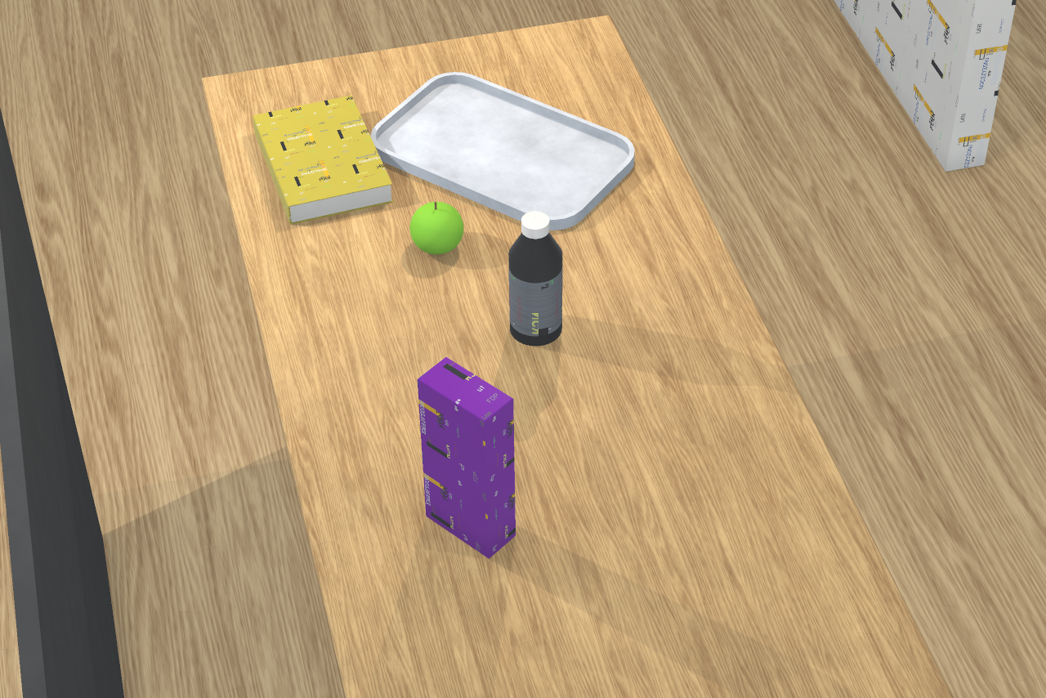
(1) In this picture, how far from the camera is the book seen at x=322, y=159?
Solution: ~2.37 m
(2) From the camera, how far is the box seen at x=467, y=456?
Solution: ~1.88 m
(3) If I'm looking through this camera, how far away is the tray seen at x=503, y=149?
Solution: ~2.43 m
(4) farther from camera: the bottle seen at x=535, y=283 or the spot at pixel x=426, y=105?
Solution: The spot at pixel x=426, y=105
